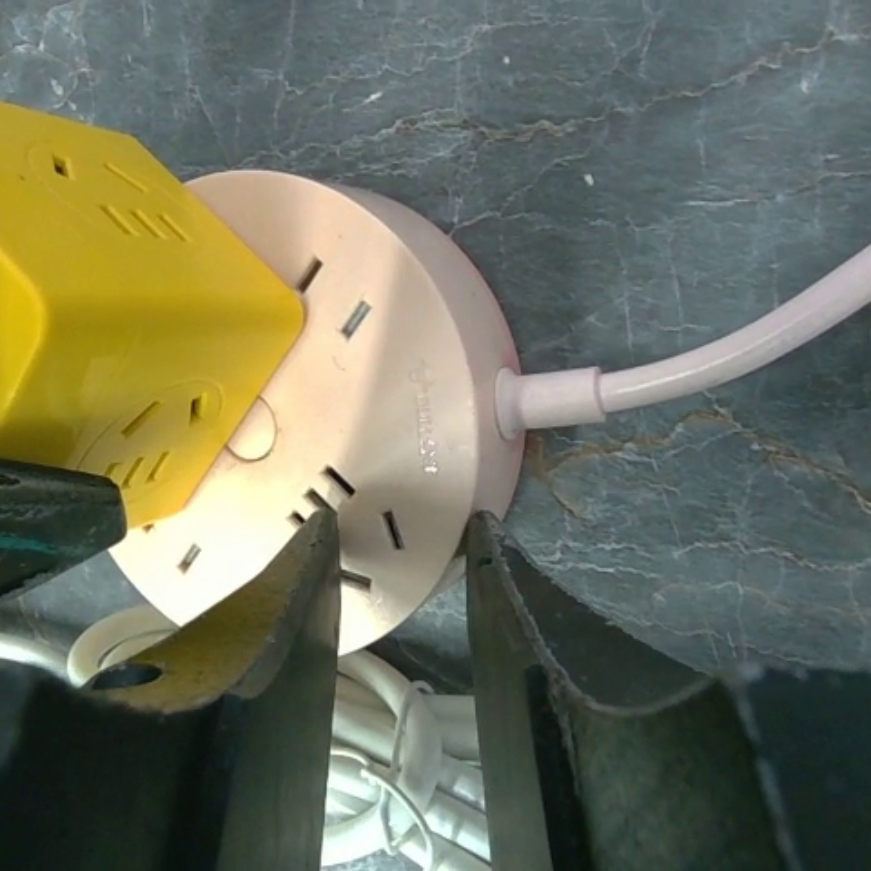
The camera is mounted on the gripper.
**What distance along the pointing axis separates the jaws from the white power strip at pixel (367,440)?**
0.012m in the pointing direction.

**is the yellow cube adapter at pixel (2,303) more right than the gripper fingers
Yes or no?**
No.

